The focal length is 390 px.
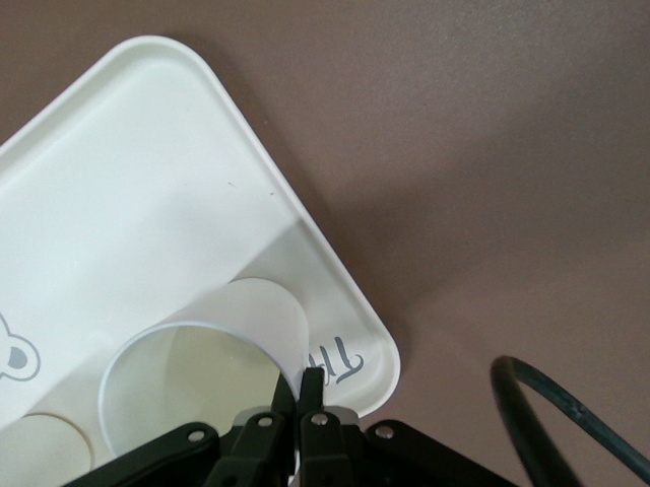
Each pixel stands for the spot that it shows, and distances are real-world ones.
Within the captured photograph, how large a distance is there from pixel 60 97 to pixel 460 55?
188 mm

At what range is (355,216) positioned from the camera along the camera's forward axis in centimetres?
20.1

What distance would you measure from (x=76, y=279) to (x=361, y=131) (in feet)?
0.582

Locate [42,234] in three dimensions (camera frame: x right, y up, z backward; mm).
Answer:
(-157, 6, -215)

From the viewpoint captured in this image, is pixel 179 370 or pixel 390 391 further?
pixel 390 391

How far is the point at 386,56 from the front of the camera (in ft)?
0.594

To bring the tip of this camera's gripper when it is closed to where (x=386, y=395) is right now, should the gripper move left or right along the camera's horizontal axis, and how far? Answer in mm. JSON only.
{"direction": "right", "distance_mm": 43}

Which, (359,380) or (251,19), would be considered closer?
(251,19)

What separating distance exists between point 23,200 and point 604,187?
29.9cm

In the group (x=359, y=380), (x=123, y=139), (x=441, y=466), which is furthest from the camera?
(x=359, y=380)

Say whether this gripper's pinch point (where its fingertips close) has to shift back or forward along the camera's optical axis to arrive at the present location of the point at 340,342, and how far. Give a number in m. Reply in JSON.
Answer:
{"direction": "forward", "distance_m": 0.053}

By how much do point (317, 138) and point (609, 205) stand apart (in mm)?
147

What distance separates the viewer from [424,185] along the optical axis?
0.640 feet

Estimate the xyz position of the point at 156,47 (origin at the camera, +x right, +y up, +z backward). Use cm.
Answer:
(-7.8, 9.0, -17.7)

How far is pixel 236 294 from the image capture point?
0.557 feet

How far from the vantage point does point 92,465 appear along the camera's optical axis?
25.1cm

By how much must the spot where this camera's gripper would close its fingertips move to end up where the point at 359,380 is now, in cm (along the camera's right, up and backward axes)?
(2.9, -1.7, -5.7)

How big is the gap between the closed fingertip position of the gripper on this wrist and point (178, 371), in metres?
0.057

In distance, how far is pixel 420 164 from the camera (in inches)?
7.58

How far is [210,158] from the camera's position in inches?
7.75

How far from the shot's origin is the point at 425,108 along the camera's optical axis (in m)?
0.186

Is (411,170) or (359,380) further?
(359,380)

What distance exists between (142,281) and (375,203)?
0.135 metres

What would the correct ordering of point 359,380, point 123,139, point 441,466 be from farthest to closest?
point 359,380
point 123,139
point 441,466

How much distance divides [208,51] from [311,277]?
0.401ft

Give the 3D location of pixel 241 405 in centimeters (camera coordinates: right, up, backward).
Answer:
(-4.1, -7.6, -18.5)

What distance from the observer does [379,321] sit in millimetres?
207
